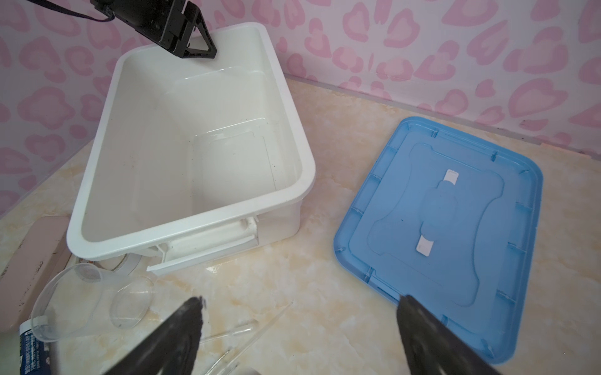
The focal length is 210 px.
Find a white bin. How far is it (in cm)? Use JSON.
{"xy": [195, 222], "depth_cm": 20.8}
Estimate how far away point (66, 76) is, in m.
0.487
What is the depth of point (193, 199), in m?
0.396
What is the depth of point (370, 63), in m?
0.470
